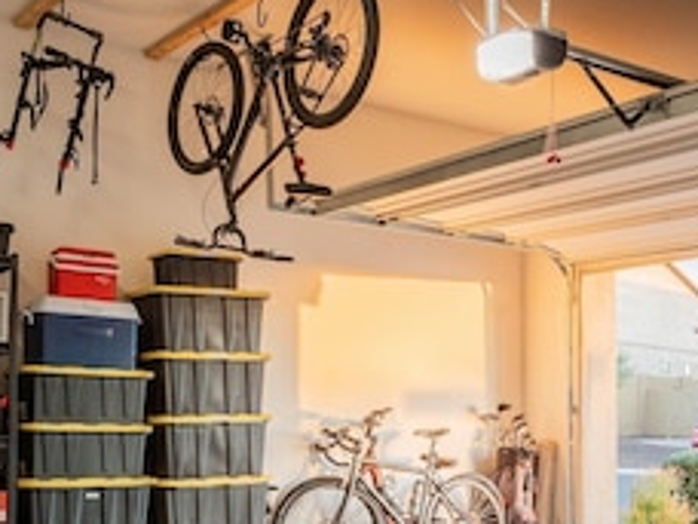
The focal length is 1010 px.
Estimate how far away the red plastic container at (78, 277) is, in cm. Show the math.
Edges: (47, 273), (120, 273)
Real size ≈ 39.7 cm
Size in pixels = 120 - 47 = 73 px
Distance = focal length * real size / size in pixels = 1010 * 39.7 / 73 = 549.3 cm
